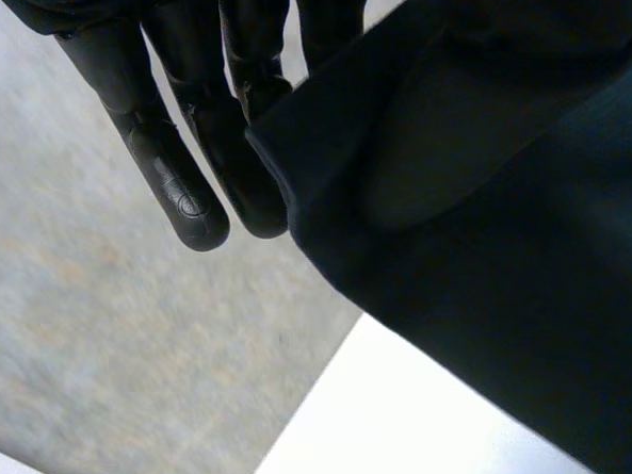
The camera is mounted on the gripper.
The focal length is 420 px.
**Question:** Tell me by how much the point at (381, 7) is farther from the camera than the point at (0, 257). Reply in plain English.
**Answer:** Approximately 16.0 centimeters.

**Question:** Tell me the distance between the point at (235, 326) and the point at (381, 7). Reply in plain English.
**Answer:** I get 62.5 centimeters.

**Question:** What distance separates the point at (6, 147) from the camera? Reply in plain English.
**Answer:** Depth: 59.9 centimeters.

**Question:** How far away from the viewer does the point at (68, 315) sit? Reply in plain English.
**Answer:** Around 63.0 centimeters.

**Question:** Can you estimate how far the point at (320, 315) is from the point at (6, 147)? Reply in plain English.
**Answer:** Roughly 54.9 centimeters.

